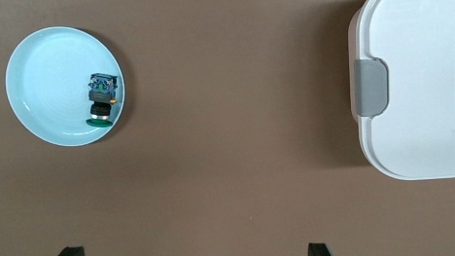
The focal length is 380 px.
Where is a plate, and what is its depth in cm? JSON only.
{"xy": [46, 81], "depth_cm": 59.0}
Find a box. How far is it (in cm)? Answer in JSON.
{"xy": [452, 67], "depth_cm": 41.0}
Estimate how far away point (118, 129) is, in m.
0.605
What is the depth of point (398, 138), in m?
0.431
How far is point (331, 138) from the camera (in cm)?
59.2
